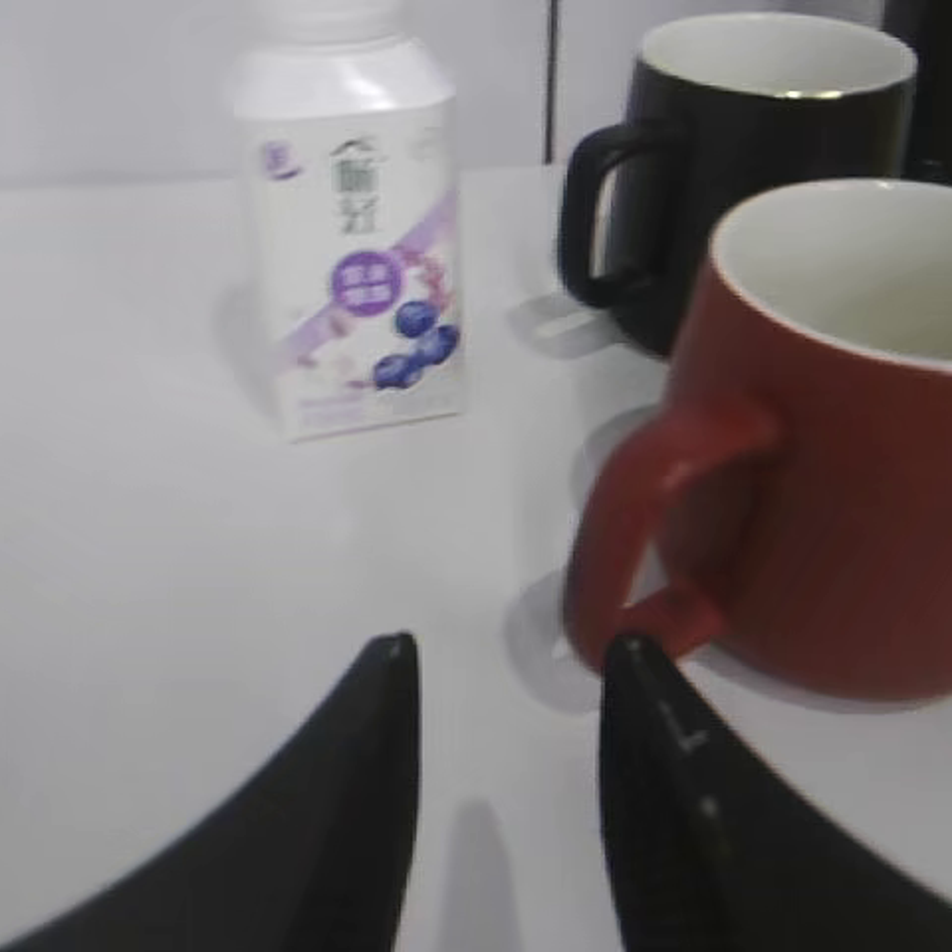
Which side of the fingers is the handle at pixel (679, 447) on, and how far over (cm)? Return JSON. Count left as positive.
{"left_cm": -3.1}
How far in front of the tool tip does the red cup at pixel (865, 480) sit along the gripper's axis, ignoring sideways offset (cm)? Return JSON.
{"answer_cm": 5.7}
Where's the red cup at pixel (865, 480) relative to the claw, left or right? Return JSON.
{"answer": "right"}
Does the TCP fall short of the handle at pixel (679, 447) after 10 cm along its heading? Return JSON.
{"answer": false}
